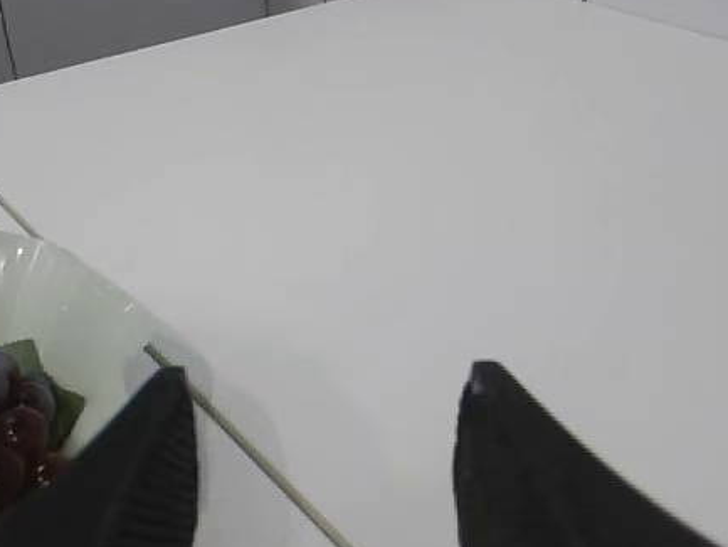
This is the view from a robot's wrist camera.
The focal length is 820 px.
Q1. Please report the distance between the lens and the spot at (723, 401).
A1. 36.5 centimeters

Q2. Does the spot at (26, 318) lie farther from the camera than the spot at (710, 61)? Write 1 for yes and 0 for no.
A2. 0

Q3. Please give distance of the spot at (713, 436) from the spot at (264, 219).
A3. 25.9 centimeters

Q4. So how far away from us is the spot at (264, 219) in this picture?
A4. 48.2 centimeters

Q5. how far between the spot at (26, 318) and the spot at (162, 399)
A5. 27.4 centimeters

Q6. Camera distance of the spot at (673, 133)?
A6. 58.2 centimeters

